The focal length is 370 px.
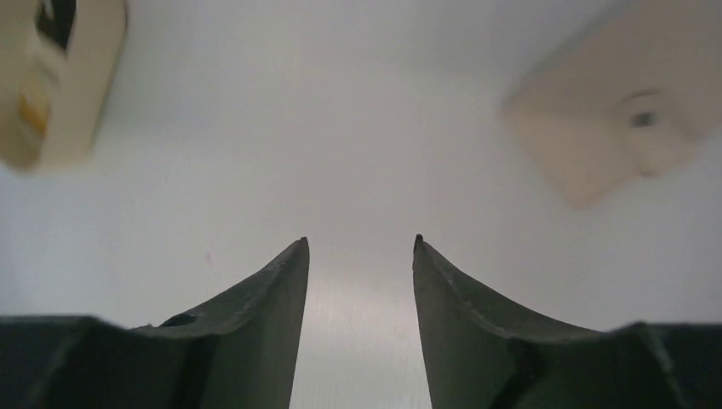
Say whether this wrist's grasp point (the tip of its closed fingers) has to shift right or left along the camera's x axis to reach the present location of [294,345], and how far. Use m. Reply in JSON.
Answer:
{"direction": "left", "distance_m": 0.021}

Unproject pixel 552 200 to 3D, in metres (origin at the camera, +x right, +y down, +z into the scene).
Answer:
(0.116, -0.002, 0.224)

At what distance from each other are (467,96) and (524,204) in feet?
0.250

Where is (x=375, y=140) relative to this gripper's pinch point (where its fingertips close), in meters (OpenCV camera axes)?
(0.009, -0.061, 0.103)

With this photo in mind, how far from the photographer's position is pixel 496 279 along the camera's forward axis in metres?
0.244

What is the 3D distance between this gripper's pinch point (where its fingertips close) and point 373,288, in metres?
0.135

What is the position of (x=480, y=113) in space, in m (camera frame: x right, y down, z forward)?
(0.072, -0.057, 0.228)

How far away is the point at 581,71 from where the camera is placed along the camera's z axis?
0.206m

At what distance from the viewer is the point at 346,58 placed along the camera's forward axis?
24.8 centimetres

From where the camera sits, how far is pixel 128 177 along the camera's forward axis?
33.5 centimetres

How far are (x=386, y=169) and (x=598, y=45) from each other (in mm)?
141

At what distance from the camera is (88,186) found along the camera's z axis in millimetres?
354

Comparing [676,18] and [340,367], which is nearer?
[676,18]

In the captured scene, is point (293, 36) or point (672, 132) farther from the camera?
point (293, 36)

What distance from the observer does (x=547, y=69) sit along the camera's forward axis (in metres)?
0.211

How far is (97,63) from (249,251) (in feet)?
0.647

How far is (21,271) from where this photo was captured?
0.417 m

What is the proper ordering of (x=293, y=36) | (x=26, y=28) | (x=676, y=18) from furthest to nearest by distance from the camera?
(x=26, y=28) → (x=293, y=36) → (x=676, y=18)

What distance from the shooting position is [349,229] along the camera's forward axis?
0.894ft

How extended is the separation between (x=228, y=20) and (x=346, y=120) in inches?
4.72

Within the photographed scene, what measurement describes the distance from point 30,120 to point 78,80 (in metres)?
0.109

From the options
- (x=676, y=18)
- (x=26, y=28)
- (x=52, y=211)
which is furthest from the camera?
(x=52, y=211)

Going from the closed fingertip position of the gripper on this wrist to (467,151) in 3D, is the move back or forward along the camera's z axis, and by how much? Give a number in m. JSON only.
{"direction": "forward", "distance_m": 0.085}

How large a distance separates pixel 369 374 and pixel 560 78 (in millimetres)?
248

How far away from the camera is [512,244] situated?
0.237 meters

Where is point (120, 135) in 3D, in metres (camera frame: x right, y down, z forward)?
(-0.220, -0.063, 0.328)

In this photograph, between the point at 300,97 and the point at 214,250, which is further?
the point at 214,250
